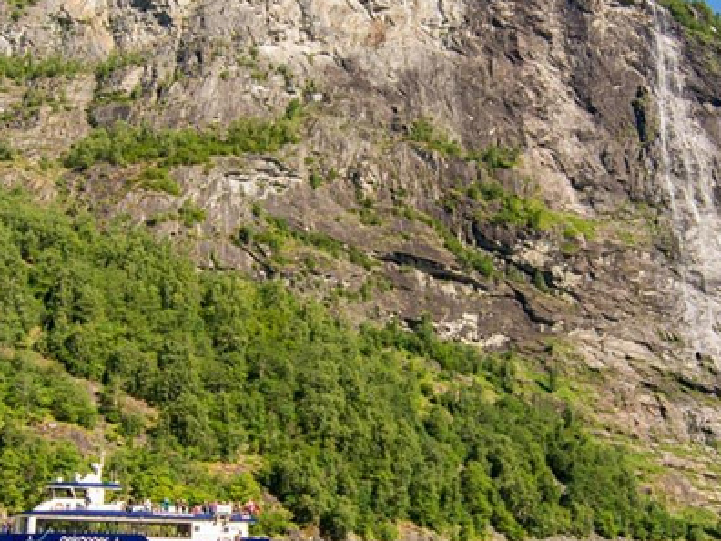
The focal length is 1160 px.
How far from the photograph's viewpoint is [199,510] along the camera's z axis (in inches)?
2870

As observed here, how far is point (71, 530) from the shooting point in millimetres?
67350

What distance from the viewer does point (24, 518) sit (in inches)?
2621

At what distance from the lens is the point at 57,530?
66.8 m

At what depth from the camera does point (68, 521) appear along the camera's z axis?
67.2 meters
